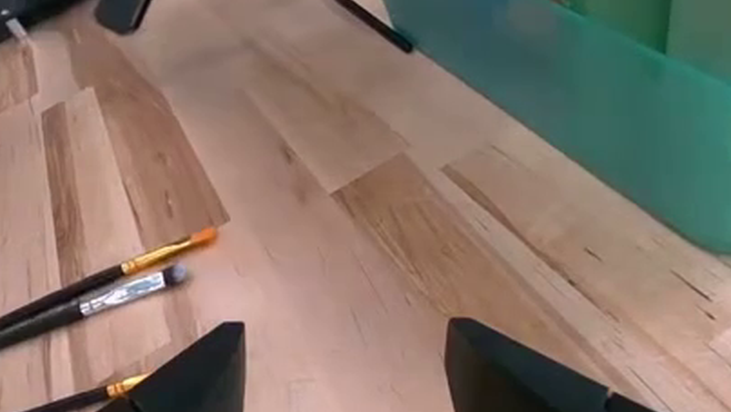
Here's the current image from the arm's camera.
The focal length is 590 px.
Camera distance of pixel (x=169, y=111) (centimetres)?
~36.2 centimetres.
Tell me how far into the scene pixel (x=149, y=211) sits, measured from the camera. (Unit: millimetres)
~292 millimetres.
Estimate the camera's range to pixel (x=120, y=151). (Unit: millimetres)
~345 millimetres.
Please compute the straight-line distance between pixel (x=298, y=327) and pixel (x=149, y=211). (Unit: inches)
~4.9 inches.
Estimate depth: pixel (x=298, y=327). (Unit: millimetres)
~215 millimetres.
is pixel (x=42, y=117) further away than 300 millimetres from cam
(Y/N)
Y.
